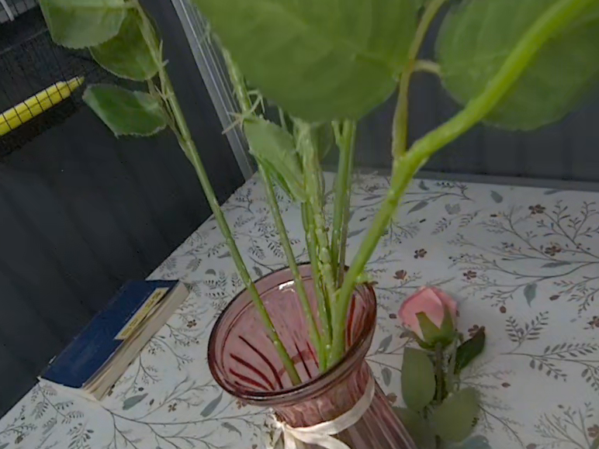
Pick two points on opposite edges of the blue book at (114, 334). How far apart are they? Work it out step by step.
Real size ≈ 18.1 cm
Opposite edges: (71, 387), (160, 280)
Size in the image = √((160 − 71)² + (387 − 280)²) = 139 px
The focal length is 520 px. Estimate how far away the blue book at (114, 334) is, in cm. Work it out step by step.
Distance from the camera = focal length × real size ÷ size in the image = 520 × 18.1 ÷ 139 = 67.7 cm
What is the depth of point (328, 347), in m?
0.304
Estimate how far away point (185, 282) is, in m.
0.762
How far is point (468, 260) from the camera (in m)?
0.605
